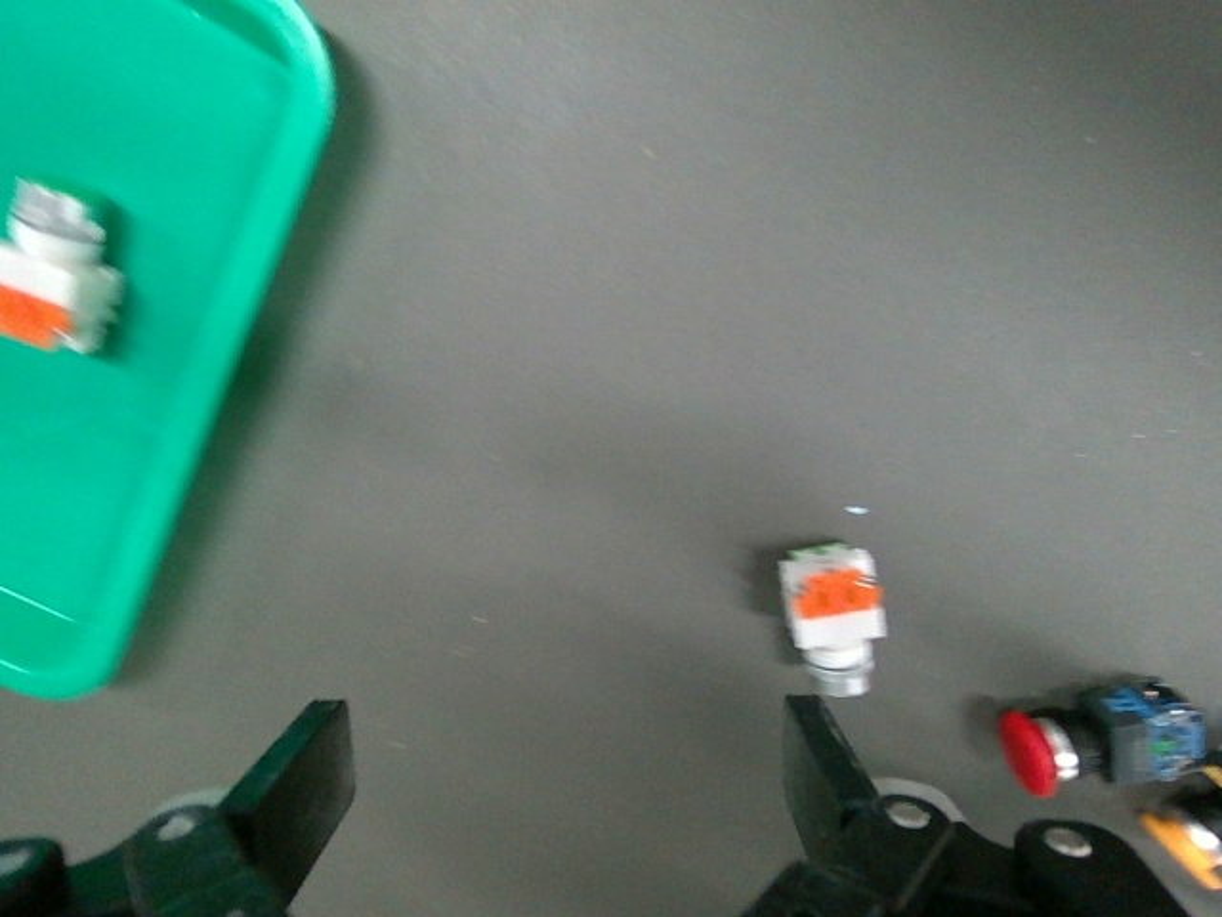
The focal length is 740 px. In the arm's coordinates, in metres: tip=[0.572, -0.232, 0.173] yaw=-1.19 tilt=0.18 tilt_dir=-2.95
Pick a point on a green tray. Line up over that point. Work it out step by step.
Green tray: pixel (184, 109)
Spot straight below the gripper: (607, 500)
Offset right in the image ~ -0.165 m
Offset up in the image ~ 0.166 m
Image right, in the arm's axes = (cos(yaw), sin(yaw)) = (cos(-1.19), sin(-1.19)) = (0.372, -0.928)
Image up, in the arm's axes = (-sin(yaw), cos(yaw)) = (0.928, 0.372)
Move = offset right * image right + offset up * image up = -0.165 * (0.372, -0.928) + 0.166 * (0.928, 0.372) = (0.093, 0.215) m
Goal = tip + move = (0.572, -0.232) + (0.093, 0.215) = (0.665, -0.017) m
Length of the move = sqrt(0.093**2 + 0.215**2) = 0.234 m
Lined up before the move (within 0.02 m)? 0.234 >= 0.02, so no
